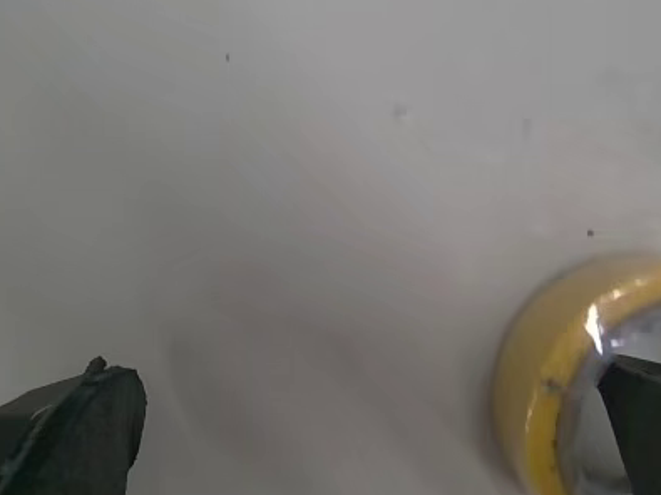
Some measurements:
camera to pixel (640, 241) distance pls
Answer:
Around 10 centimeters.
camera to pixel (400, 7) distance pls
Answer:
Around 10 centimeters.
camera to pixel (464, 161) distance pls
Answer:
Around 10 centimeters.
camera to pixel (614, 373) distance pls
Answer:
Around 10 centimeters.
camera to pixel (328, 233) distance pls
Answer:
Around 10 centimeters.
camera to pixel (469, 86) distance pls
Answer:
Around 10 centimeters.
